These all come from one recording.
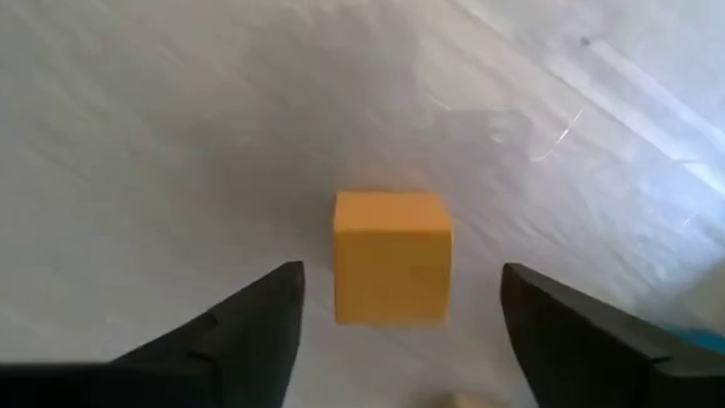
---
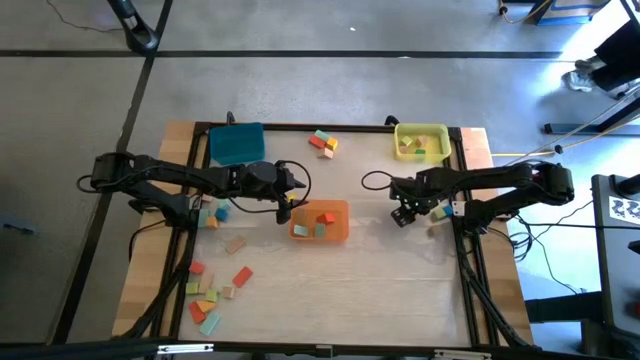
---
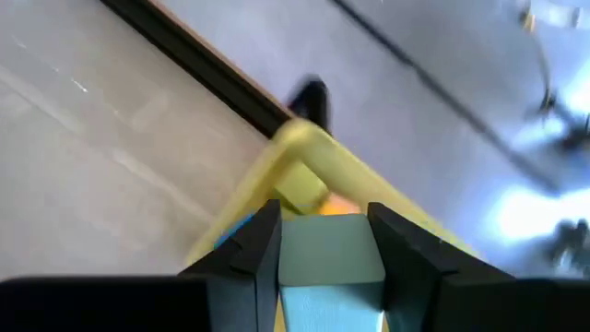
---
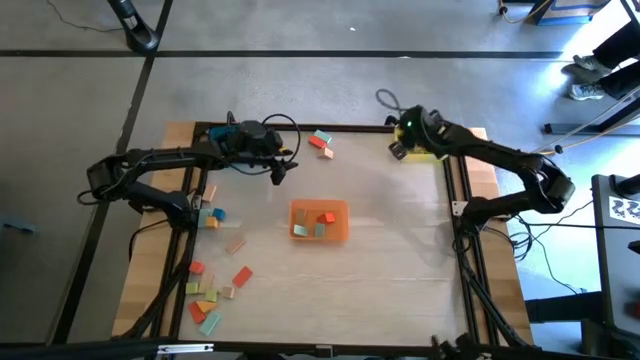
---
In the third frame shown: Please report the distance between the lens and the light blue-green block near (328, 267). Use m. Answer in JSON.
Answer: {"result_m": 0.079}
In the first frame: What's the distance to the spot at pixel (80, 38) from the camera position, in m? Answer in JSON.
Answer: {"result_m": 0.119}
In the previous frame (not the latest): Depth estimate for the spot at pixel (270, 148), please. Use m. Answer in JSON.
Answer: {"result_m": 0.254}
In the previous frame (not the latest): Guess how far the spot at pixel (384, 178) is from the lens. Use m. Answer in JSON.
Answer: {"result_m": 1.344}
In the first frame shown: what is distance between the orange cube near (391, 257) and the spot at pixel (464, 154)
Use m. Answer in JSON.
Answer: {"result_m": 0.048}
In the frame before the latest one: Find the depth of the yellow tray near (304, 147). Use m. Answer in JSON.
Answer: {"result_m": 0.212}
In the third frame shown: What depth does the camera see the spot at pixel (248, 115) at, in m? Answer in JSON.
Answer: {"result_m": 0.255}
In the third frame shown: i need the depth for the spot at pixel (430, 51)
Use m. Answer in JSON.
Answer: {"result_m": 1.697}
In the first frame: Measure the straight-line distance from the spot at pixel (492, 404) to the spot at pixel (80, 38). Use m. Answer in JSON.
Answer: {"result_m": 0.188}
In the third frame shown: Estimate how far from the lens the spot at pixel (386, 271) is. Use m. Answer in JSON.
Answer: {"result_m": 0.083}
